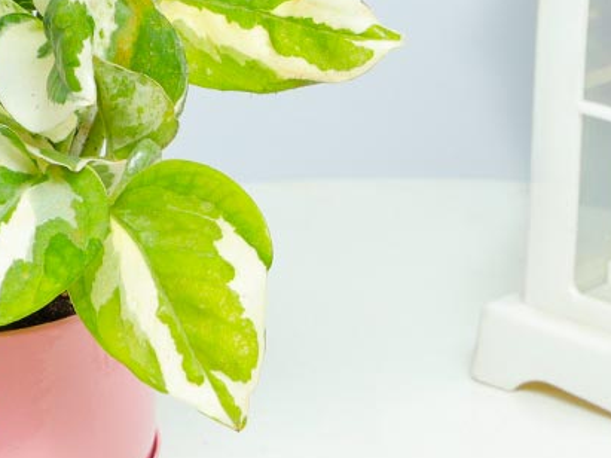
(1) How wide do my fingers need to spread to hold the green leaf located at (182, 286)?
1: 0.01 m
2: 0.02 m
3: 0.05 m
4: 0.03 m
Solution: 3
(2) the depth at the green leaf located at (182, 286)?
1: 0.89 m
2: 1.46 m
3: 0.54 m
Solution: 1
